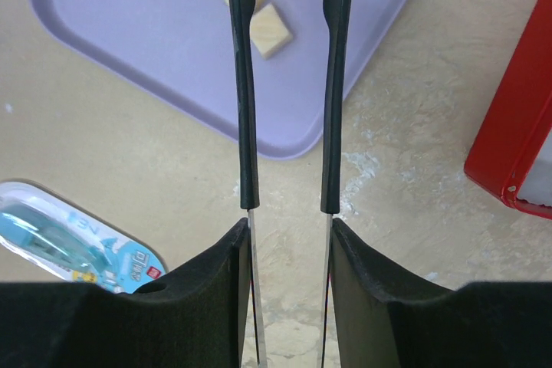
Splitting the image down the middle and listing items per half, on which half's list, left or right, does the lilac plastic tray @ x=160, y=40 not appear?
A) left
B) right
B
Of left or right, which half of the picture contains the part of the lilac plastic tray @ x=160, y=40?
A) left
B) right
A
